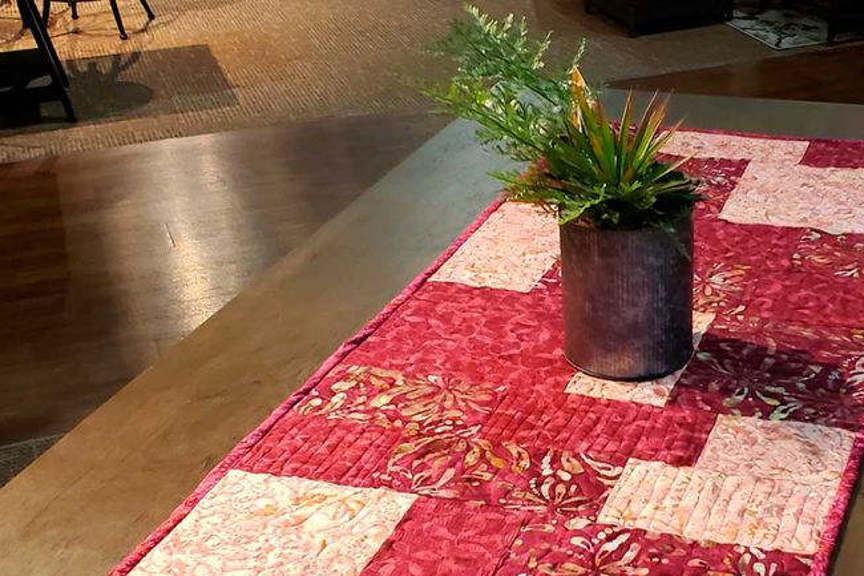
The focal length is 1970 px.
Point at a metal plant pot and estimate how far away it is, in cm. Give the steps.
Pixel: (628, 299)
Endpoints: (625, 379), (630, 230)
Span in the image = √((630 − 625)² + (379 − 230)²) = 149 px
Actual span ≈ 11.8 cm
Depth = focal length × actual span ÷ span in the image = 1970 × 11.8 ÷ 149 = 156.0 cm
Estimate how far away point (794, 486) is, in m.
1.440
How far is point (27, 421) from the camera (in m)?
1.993
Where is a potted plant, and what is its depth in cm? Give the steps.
Pixel: (585, 193)
Endpoints: (473, 7), (681, 366)
Span in the image = √((681 − 473)² + (366 − 7)²) = 415 px
Actual span ≈ 32.2 cm
Depth = focal length × actual span ÷ span in the image = 1970 × 32.2 ÷ 415 = 152.9 cm
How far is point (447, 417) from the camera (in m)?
1.567
